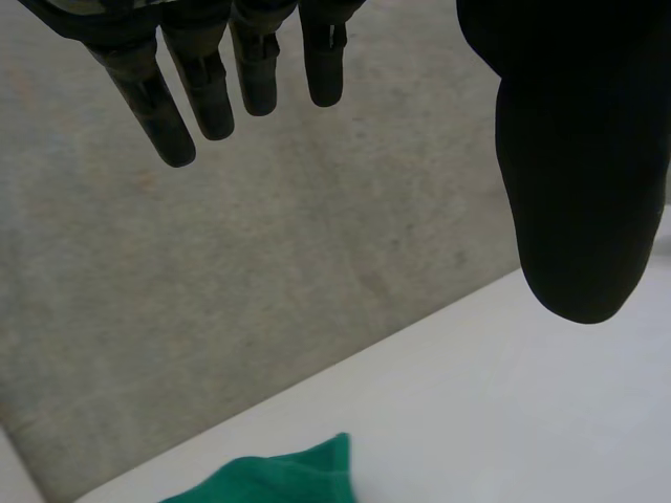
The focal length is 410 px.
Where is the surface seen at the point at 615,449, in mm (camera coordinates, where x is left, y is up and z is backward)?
(-223, -155, -325)

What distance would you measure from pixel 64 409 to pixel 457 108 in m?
0.830

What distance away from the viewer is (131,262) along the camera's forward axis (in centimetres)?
63.0

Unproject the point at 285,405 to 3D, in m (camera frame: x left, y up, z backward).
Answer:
(0.080, -0.235, -0.643)

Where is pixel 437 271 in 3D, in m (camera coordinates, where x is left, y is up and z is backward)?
(-0.190, -0.032, -0.774)

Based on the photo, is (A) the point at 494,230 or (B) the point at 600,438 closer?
(B) the point at 600,438

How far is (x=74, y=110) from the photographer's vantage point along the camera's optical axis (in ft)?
1.962

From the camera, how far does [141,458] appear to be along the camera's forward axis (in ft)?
2.117

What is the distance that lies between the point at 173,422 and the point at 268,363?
0.176 meters

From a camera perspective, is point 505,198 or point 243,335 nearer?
point 243,335

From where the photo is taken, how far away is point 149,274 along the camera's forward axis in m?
0.637

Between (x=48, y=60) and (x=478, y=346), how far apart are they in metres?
0.735

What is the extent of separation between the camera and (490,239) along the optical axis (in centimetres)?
80.1

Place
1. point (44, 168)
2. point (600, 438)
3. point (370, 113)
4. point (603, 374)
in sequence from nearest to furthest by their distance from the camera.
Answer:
point (600, 438) → point (603, 374) → point (44, 168) → point (370, 113)

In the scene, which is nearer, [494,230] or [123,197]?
[123,197]

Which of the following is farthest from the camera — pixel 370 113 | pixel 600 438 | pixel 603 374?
pixel 370 113

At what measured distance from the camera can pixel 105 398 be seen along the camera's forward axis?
628 millimetres

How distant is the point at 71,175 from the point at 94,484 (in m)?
0.473

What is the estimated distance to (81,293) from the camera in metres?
0.613

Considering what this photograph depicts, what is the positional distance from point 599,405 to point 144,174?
64.9cm

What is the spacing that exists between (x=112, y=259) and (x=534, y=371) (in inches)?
23.62

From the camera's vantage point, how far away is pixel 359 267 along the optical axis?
731mm

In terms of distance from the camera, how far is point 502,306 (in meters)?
0.673
